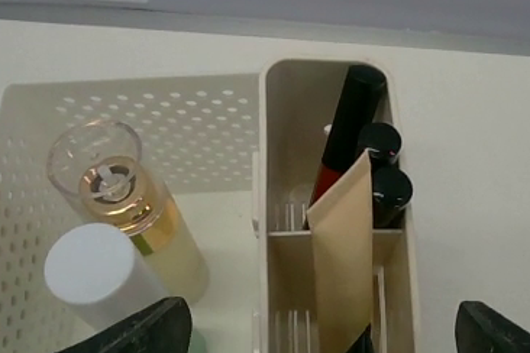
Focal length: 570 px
how far left-right is the tan tube near (342, 253) relative to the hand
Answer:
right by 0.005 metres
What distance along the pointing axis separates the jaws from the tan tube near (342, 253)?
A. 0.022 metres B. 0.010 metres C. 0.048 metres
Answer:
A. 0.022 metres
In gripper-forward terms, how far away is the white-and-beige box near (16, 139) from the tips?
A. 0.108 metres B. 0.050 metres
Answer:
A. 0.108 metres
How much lateral travel brings the tool tip in line with the red-and-black tube near (346, 130)?
Answer:
right by 0.006 metres
In this picture, the white-and-beige box near (16, 139) is left of the gripper or right?
A. right B. left
Answer:
B. left
What's the fingertip-to-target distance if the target is the amber bottle near (152, 232)?
A. 0.109 metres B. 0.192 metres
Answer:
A. 0.109 metres
Which way is the white-capped bottle near (96, 275) from the fingertips, left or right, and how far?
A. right by 0.075 metres B. left by 0.075 metres
Answer:
B. left by 0.075 metres
